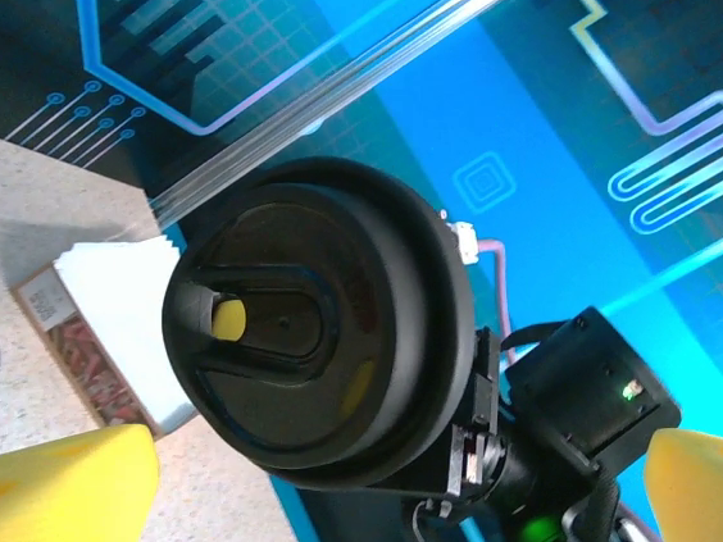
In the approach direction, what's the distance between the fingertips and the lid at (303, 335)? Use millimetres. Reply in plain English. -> The forward distance from the fingertips along the tool axis to the lid at (303, 335) is 39 mm.
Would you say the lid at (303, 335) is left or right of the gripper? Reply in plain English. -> To center on the lid at (303, 335), the arm must translate left.
